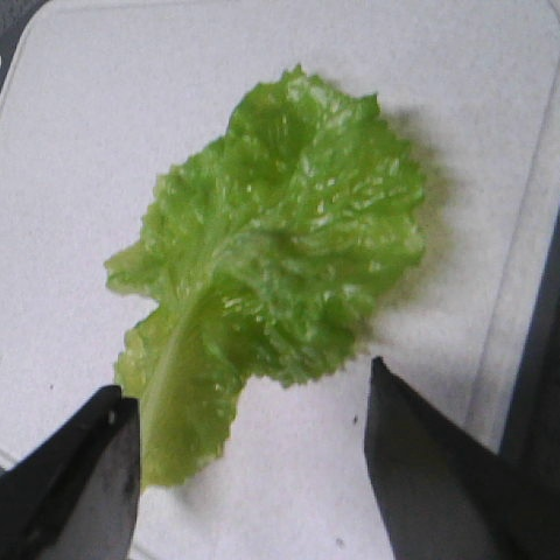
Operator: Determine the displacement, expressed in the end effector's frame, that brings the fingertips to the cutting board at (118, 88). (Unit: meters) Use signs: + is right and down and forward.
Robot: -0.06, -0.05, 0.20
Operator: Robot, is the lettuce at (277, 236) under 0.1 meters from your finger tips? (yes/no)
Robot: Yes.
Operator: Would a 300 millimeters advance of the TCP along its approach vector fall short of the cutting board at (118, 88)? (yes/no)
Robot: No.
